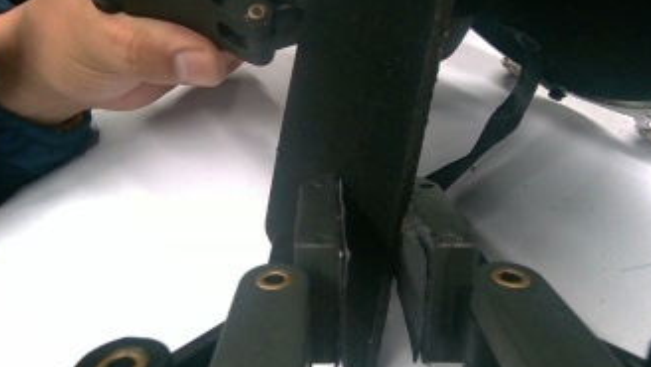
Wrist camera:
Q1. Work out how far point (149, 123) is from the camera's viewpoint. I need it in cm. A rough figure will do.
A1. 24 centimetres.

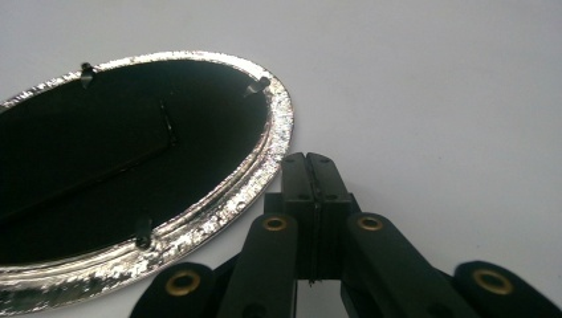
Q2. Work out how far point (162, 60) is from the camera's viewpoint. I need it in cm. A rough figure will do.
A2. 17 centimetres.

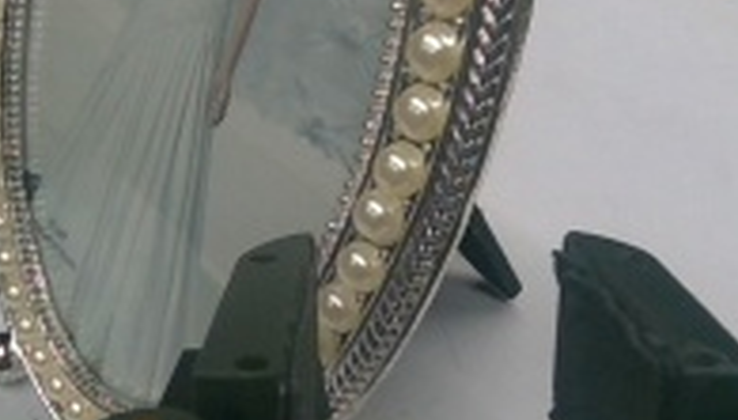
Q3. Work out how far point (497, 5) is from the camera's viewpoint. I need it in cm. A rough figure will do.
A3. 11 centimetres.

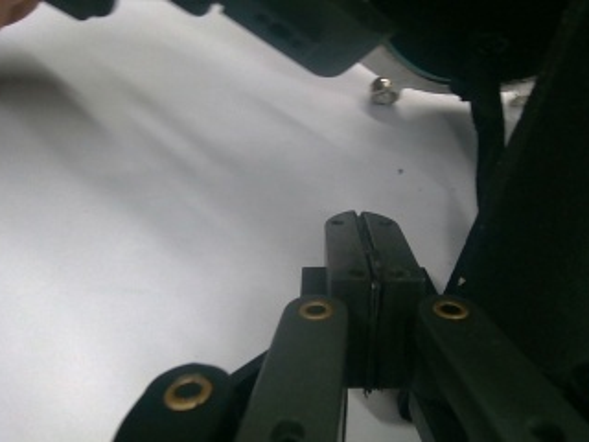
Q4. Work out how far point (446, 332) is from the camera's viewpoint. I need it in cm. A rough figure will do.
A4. 6 centimetres.

